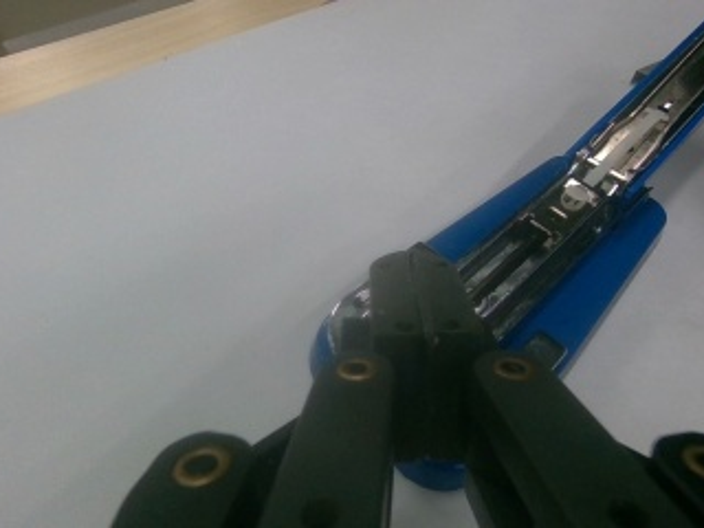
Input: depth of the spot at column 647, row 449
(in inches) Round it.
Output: 5 in
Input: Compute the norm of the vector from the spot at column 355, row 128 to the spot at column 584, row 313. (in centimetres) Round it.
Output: 12 cm
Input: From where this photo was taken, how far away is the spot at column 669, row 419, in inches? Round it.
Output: 5 in
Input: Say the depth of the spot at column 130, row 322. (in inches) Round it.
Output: 6 in
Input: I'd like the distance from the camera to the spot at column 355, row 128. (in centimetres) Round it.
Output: 21 cm
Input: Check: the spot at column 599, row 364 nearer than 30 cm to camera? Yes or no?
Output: Yes
